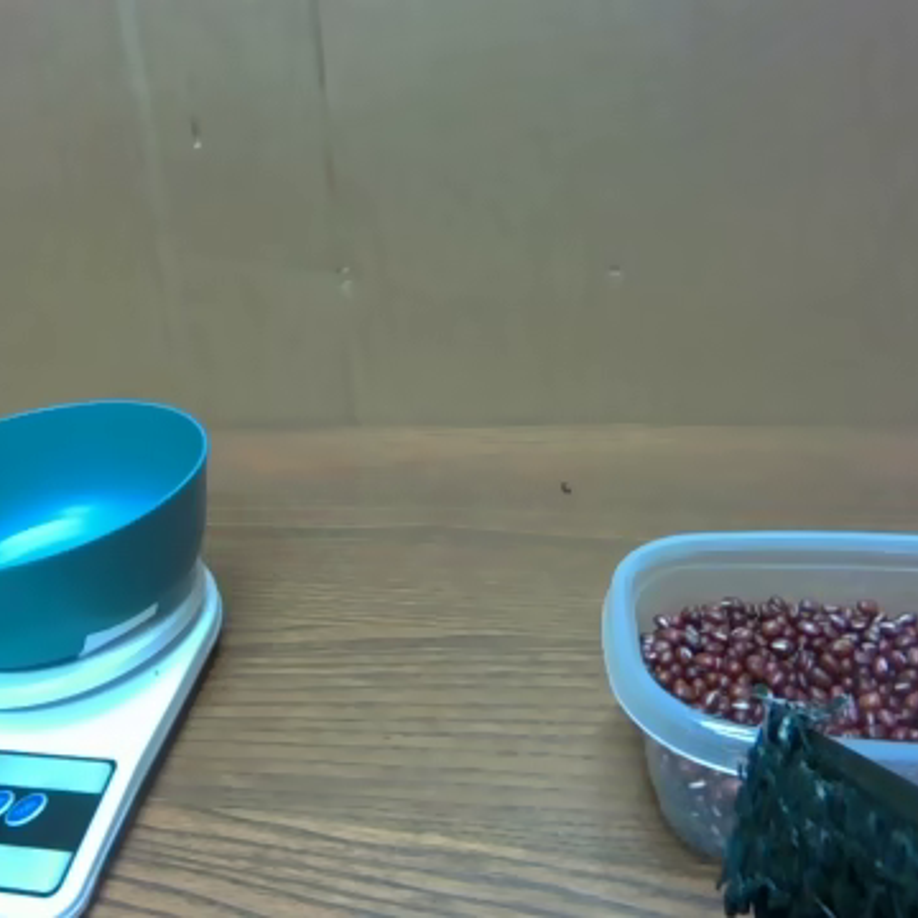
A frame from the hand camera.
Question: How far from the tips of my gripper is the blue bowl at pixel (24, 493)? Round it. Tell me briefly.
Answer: About 39cm straight-line.

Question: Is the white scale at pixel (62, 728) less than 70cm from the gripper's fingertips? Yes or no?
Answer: Yes

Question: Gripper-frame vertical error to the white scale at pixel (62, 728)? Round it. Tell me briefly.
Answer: It's 17cm down.

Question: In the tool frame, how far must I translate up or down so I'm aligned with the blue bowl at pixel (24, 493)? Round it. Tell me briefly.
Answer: It's 13cm down in the gripper's frame.

